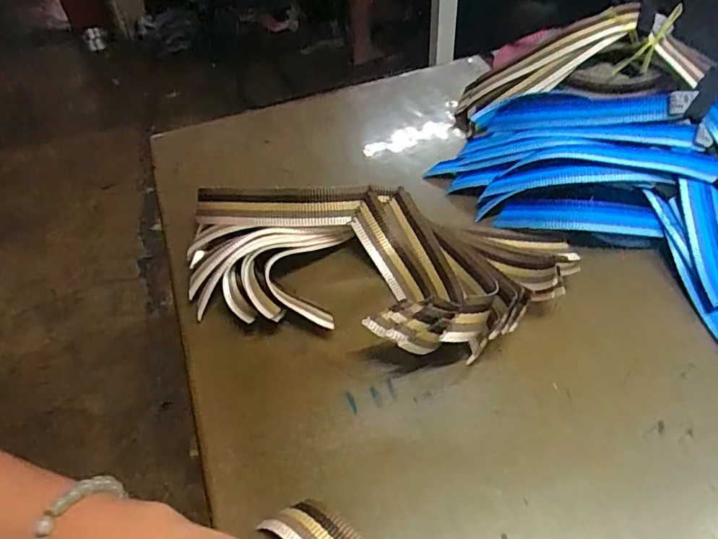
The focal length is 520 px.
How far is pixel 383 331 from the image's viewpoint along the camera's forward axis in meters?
0.352

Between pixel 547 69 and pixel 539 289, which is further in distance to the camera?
pixel 547 69

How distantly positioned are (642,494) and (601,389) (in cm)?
7.1

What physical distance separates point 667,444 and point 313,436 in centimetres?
22.7

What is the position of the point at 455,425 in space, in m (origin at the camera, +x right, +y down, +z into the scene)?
(0.065, 0.104, 0.347)

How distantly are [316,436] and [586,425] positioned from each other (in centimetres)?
17.9

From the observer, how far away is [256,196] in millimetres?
435

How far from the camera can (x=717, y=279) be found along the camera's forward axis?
39.5 cm

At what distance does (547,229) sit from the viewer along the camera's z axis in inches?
17.44

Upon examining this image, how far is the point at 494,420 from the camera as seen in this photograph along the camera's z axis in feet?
1.143

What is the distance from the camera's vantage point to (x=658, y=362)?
37.2 cm

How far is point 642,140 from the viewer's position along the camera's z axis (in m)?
0.455

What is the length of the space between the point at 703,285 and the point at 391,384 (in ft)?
0.819

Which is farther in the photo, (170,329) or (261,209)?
(170,329)

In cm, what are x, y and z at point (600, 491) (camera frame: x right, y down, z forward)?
(14.6, 13.4, 31.4)

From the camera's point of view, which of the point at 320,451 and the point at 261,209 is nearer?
the point at 320,451

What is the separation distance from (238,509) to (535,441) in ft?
0.636

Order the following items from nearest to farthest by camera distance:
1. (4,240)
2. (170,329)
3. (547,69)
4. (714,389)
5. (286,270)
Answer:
(714,389) < (286,270) < (547,69) < (170,329) < (4,240)

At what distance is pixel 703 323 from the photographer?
1.273ft

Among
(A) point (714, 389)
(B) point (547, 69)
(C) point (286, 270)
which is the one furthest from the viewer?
(B) point (547, 69)

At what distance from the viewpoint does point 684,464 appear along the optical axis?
31.9 cm

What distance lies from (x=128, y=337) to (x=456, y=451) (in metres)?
1.231

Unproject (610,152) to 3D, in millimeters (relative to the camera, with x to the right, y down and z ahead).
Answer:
(221, -102, 455)
